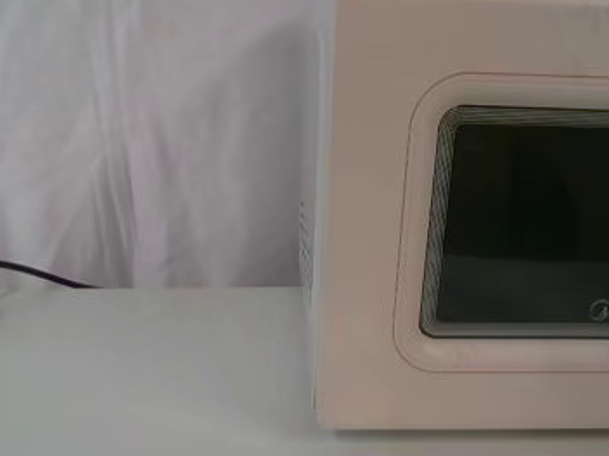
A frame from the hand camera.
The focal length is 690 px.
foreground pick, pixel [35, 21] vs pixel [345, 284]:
Pixel [345, 284].
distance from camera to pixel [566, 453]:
38.5 cm.
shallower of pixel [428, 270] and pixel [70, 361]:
Pixel [428, 270].
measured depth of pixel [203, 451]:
38.5 cm.
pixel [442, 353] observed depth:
37.3 cm.
